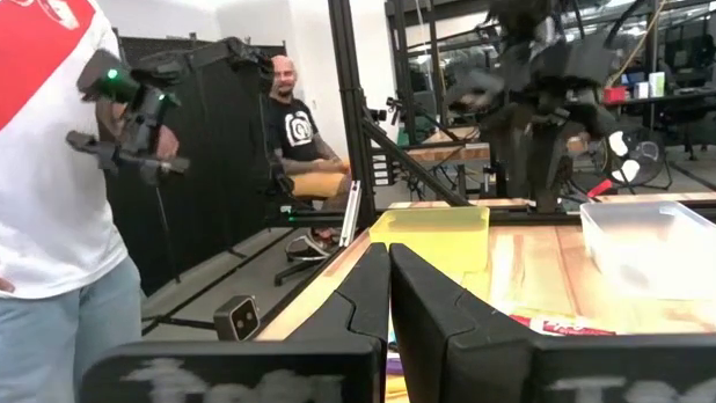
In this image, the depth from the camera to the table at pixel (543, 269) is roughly 0.5 m.
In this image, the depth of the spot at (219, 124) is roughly 3.4 m.
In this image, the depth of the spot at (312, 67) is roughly 3.8 m.
